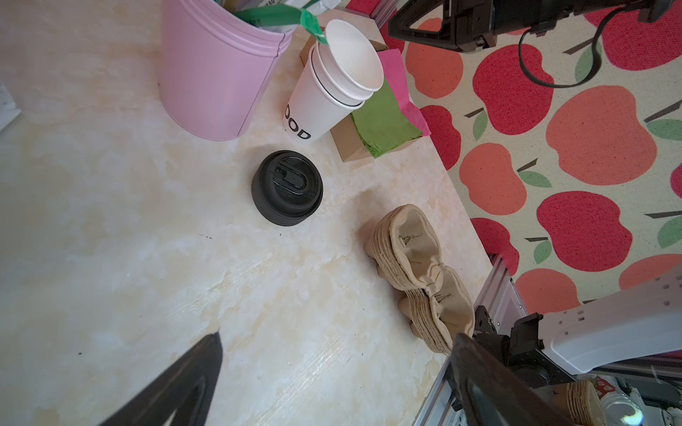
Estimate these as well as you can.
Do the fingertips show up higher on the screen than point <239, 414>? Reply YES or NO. YES
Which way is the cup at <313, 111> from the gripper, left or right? left
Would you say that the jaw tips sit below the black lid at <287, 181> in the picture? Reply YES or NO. YES
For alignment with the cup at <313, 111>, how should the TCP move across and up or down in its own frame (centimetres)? 2.5 centimetres to the left, then 5.3 centimetres up
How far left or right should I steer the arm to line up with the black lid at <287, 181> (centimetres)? 5.5 centimetres to the left
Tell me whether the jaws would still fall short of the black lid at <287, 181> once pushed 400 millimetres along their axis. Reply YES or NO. NO
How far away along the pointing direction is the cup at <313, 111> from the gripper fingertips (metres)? around 0.278 metres
